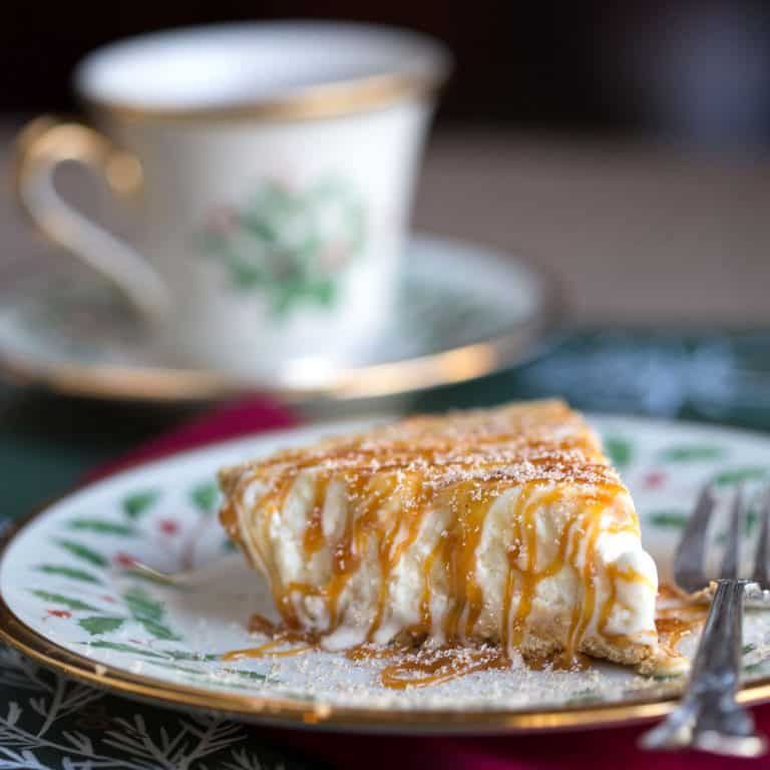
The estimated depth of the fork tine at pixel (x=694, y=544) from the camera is 479 mm.
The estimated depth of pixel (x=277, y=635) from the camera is 448 mm.
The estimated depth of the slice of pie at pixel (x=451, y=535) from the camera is 440 mm.
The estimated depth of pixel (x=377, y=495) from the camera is 444 mm.
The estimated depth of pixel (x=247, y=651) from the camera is 438 mm.
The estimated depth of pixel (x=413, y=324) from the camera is 682 mm.
